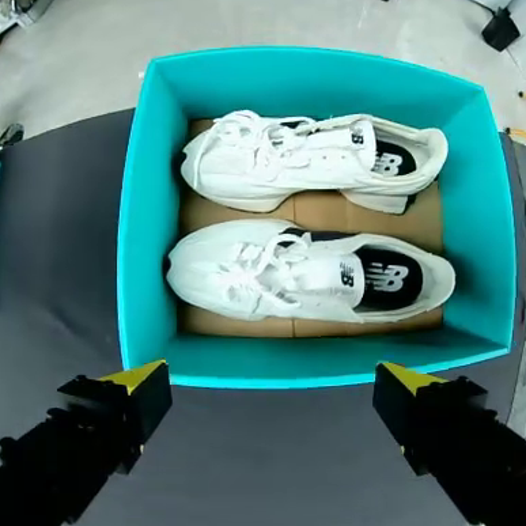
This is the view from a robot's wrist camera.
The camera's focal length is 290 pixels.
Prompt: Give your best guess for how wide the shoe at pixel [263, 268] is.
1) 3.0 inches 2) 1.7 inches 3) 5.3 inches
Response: 1

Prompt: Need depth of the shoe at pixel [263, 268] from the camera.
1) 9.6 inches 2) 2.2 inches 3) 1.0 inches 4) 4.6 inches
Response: 1

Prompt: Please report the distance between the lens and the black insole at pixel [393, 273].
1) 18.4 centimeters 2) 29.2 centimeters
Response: 2

